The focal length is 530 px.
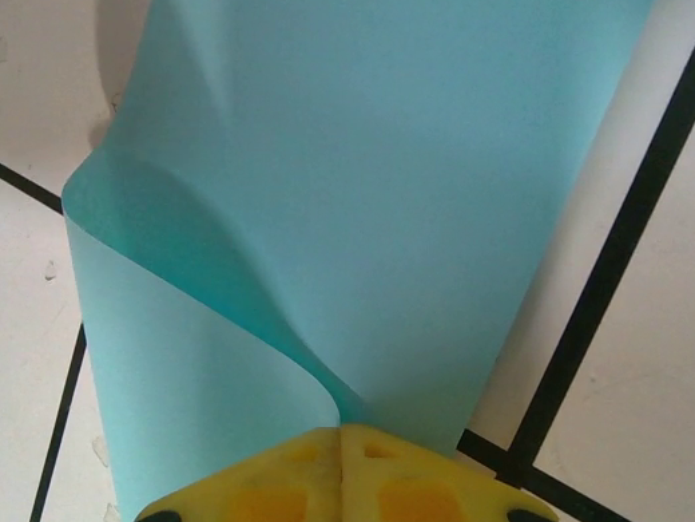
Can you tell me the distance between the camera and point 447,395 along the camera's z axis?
0.086 m

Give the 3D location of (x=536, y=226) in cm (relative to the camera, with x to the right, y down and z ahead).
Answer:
(2.8, -0.5, 8.0)

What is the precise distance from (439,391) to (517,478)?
1.7 cm

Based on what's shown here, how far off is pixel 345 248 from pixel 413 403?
29mm

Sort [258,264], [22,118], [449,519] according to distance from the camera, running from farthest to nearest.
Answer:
[22,118] > [258,264] > [449,519]

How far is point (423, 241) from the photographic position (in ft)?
0.285

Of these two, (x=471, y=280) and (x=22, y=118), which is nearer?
(x=471, y=280)

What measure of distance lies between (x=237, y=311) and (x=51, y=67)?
86 millimetres

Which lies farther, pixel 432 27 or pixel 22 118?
pixel 22 118

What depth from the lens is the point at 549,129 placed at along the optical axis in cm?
7.9

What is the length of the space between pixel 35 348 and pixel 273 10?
0.106 m

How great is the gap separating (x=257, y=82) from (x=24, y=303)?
3.60 inches

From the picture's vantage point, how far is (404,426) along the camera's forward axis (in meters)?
0.088

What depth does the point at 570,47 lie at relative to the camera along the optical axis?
3.05 inches

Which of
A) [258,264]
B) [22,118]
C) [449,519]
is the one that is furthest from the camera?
[22,118]

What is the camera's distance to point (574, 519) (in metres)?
0.078

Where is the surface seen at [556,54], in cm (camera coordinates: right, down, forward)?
(3.1, -3.0, 7.8)

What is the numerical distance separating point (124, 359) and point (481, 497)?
84 mm

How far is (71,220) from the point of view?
124mm

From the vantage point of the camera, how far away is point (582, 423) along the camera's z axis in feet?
0.255

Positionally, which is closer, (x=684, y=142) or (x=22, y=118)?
(x=684, y=142)

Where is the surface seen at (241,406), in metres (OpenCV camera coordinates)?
(-0.021, 0.028, 0.102)

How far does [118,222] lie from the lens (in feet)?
0.383
